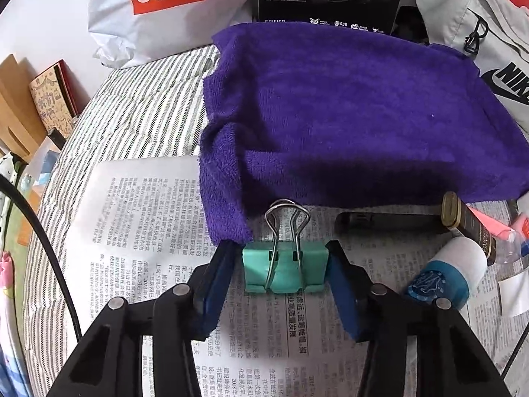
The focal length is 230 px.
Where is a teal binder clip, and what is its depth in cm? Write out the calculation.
Location: (279, 267)
Opposite edges: (245, 246), (325, 246)
Size in the image = 325 - 245 = 80 px
Actual size ≈ 3.8 cm
Depth = focal length · actual size / size in the image = 230 · 3.8 / 80 = 10.9 cm
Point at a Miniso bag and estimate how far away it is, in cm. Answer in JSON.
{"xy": [168, 17], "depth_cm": 18.2}
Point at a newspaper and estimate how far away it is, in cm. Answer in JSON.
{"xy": [277, 353], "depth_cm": 9.5}
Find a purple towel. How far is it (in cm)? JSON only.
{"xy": [327, 116], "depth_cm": 17.2}
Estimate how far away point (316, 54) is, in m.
0.225
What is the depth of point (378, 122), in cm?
17.2
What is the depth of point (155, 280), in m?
0.109
